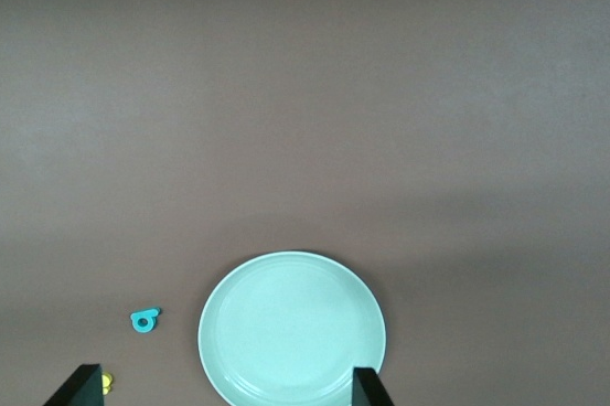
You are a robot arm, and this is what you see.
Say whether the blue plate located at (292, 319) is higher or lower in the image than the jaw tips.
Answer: In the image, the blue plate located at (292, 319) appears higher than the jaw tips.
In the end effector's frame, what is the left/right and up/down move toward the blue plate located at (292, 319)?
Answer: Move 2 inches right and 3 inches down.
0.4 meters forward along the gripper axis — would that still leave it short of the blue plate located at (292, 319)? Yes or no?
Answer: no
